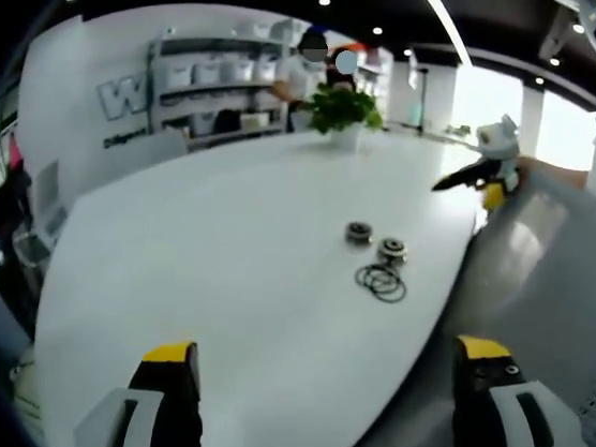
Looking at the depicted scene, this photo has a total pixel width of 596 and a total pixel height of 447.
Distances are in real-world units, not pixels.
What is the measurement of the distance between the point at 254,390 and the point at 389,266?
0.22 metres

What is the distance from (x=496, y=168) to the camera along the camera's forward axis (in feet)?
0.86

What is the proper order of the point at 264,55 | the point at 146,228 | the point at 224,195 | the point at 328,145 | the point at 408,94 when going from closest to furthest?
1. the point at 146,228
2. the point at 224,195
3. the point at 328,145
4. the point at 264,55
5. the point at 408,94

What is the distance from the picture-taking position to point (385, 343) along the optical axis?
0.593 ft

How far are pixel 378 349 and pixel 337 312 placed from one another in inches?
2.34

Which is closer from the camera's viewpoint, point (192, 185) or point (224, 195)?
point (224, 195)

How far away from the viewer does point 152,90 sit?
1.77 meters

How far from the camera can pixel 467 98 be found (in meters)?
3.28

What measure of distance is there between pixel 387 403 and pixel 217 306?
0.20 m

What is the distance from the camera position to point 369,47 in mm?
3287

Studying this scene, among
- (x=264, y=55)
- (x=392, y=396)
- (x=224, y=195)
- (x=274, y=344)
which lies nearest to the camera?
(x=392, y=396)

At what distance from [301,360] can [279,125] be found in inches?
113.21

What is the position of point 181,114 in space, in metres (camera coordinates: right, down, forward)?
(-1.356, -1.259, 2.163)

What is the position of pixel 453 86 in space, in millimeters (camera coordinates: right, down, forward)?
(3242, -3084, 3417)

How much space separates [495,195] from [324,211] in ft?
0.98

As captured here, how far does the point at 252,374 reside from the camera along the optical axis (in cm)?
16.0

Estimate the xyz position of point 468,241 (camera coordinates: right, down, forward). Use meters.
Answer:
(0.306, 0.028, 0.327)

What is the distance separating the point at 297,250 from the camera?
0.32 m

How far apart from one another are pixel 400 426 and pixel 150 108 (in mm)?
2811

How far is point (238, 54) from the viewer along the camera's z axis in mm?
2179

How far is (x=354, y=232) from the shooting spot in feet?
1.05

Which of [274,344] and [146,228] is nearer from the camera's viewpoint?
[274,344]
